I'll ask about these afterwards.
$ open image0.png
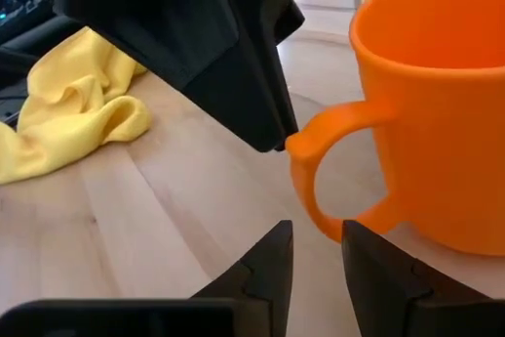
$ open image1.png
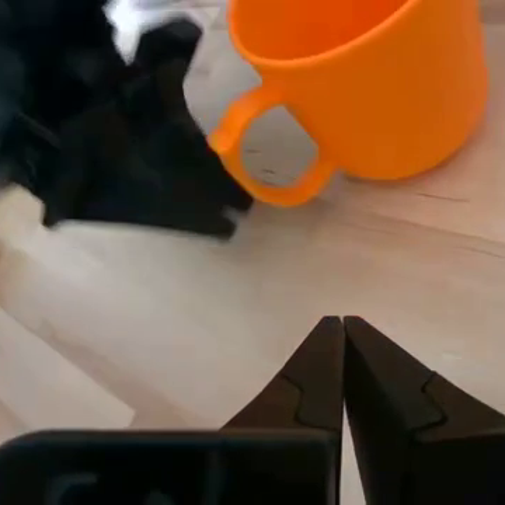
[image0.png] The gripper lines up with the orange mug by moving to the right.
